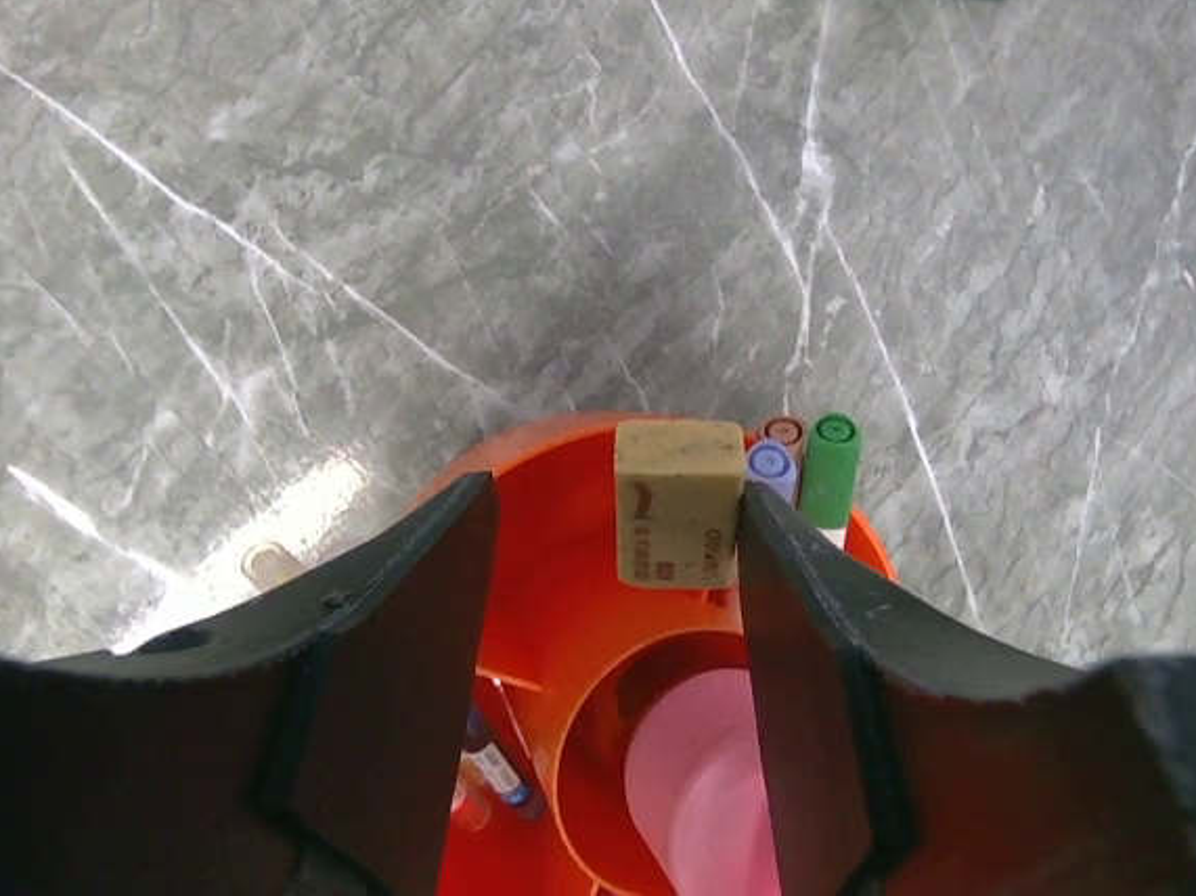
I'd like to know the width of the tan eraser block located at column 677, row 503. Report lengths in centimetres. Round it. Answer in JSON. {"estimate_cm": 2}
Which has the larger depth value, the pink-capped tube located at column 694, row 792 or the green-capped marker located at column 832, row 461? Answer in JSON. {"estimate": "green-capped marker"}
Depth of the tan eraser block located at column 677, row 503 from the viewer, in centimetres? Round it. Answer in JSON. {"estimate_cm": 14}
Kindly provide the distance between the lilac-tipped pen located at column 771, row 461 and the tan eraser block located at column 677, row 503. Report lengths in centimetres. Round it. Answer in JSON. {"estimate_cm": 5}
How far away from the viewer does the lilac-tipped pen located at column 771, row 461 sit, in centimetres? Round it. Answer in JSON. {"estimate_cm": 18}
